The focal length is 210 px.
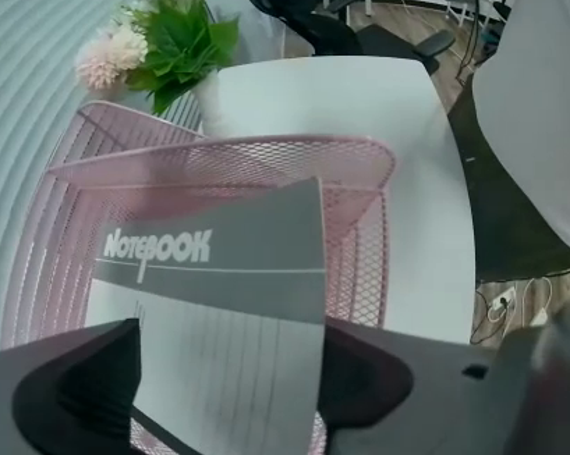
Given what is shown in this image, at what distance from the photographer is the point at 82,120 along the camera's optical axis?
175mm

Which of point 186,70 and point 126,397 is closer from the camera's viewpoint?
point 126,397

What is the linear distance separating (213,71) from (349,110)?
322 millimetres

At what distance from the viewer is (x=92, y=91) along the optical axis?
148 millimetres

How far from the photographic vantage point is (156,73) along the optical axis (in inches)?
6.55

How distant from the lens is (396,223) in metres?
0.395

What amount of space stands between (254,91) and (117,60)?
0.421 metres

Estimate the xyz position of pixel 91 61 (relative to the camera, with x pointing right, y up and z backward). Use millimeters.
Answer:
(-189, 181, -122)

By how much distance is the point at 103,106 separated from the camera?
16.0 centimetres

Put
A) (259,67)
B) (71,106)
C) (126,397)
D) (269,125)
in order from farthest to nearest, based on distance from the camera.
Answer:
(259,67) > (269,125) > (71,106) > (126,397)

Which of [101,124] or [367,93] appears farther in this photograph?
[367,93]

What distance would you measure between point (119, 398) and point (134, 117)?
25.9 centimetres

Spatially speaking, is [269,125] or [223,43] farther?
[269,125]

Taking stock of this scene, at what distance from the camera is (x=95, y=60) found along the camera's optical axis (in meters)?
0.123

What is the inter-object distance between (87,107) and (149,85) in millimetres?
87

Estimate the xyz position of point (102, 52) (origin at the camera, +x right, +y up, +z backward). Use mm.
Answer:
(-174, 188, -122)

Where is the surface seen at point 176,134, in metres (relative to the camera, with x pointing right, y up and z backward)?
(-0.122, 0.111, -0.209)

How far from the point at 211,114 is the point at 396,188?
14.51 inches

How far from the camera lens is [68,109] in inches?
6.43

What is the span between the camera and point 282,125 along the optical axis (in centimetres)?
45.7

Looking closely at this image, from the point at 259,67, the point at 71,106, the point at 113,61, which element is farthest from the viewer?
the point at 259,67

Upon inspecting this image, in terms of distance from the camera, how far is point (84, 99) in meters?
0.177

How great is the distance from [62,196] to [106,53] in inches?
7.34
